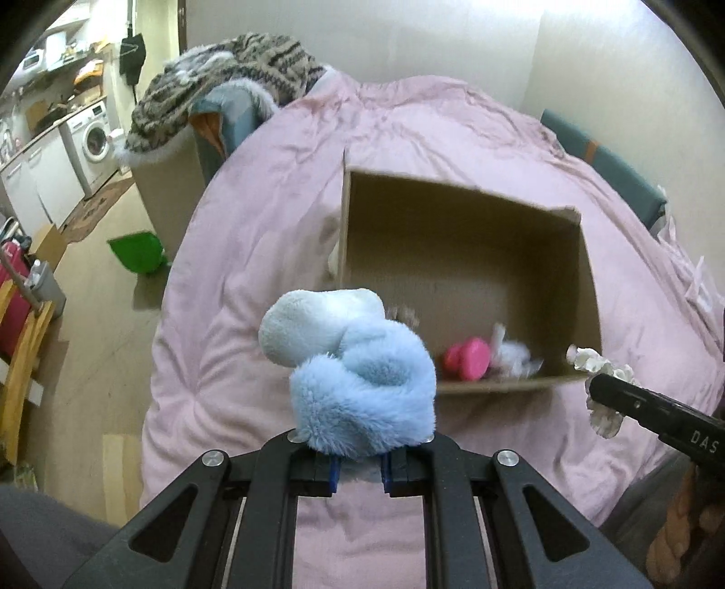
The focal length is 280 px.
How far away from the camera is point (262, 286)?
12.83 inches

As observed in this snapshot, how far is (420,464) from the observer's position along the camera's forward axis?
0.071 m

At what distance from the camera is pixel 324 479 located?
65 millimetres

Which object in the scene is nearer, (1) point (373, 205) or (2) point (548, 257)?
(1) point (373, 205)

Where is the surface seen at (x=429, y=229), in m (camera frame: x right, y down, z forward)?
(0.082, -0.093, 0.313)

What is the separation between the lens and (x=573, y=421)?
24.1 cm

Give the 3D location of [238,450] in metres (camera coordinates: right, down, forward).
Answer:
(-0.113, 0.132, 0.218)

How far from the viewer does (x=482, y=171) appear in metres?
0.654

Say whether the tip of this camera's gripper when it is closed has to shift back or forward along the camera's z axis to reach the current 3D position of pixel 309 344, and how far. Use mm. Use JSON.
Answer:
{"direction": "back", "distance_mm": 43}

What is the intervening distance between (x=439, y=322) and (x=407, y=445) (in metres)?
0.244

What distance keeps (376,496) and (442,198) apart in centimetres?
28.7

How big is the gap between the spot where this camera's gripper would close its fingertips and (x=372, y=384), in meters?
0.058

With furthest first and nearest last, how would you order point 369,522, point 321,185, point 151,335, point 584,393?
1. point 151,335
2. point 321,185
3. point 584,393
4. point 369,522

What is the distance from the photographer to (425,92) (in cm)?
107.5

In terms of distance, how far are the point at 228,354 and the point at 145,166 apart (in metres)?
0.698

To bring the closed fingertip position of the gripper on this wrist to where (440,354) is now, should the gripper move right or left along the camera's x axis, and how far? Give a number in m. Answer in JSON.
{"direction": "right", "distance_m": 0.089}

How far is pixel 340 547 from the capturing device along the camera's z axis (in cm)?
17.2

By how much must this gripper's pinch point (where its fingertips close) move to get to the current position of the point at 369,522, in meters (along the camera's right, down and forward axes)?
(0.009, 0.151, 0.060)

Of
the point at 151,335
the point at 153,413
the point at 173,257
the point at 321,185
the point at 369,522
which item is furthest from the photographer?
the point at 173,257

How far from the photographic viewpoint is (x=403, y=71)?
1.176 meters

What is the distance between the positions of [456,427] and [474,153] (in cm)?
85.5

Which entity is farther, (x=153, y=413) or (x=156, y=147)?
(x=156, y=147)

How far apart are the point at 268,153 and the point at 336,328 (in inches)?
19.23

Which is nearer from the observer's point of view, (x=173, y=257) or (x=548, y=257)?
(x=548, y=257)

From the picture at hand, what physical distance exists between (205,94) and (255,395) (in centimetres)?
62.1

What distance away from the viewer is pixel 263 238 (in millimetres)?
368

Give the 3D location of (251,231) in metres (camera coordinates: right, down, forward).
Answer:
(-0.154, -0.110, 0.368)
